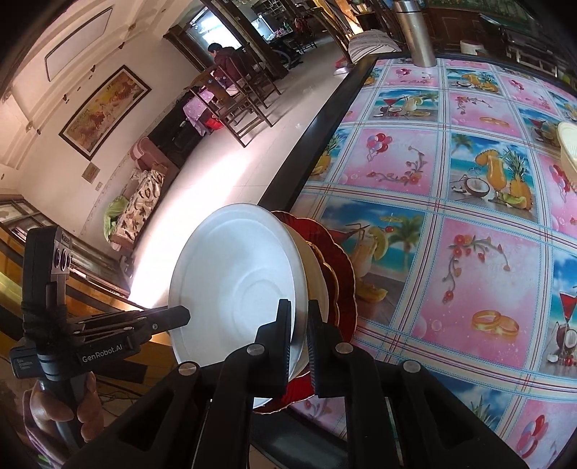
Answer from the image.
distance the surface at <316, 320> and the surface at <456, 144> Approximately 294 millimetres.
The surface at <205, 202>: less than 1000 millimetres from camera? No.
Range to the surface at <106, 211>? Approximately 2781 millimetres.
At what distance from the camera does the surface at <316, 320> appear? Approximately 99 millimetres.
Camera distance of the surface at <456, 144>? Approximately 215 millimetres.
